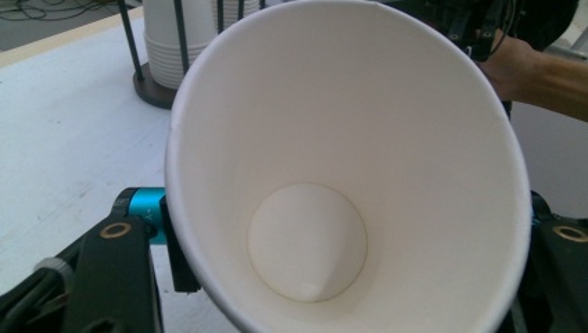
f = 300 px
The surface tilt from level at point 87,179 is 0°.
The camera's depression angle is 44°.
